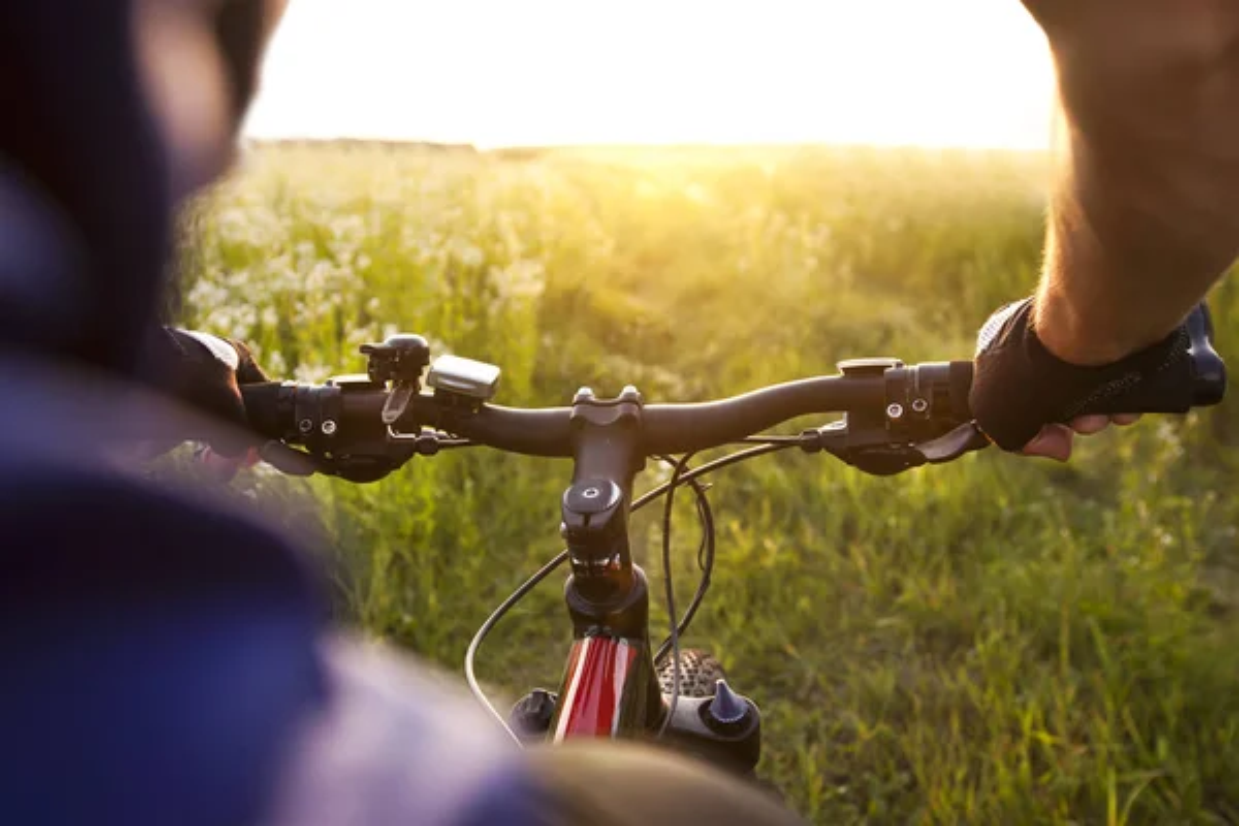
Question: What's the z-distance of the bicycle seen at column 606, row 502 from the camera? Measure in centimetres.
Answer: It's roughly 95.0 centimetres from the lens.

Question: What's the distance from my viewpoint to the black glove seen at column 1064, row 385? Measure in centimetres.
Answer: It's roughly 93.3 centimetres from the lens.

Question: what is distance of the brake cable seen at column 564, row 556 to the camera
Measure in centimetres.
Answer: Roughly 104.2 centimetres.

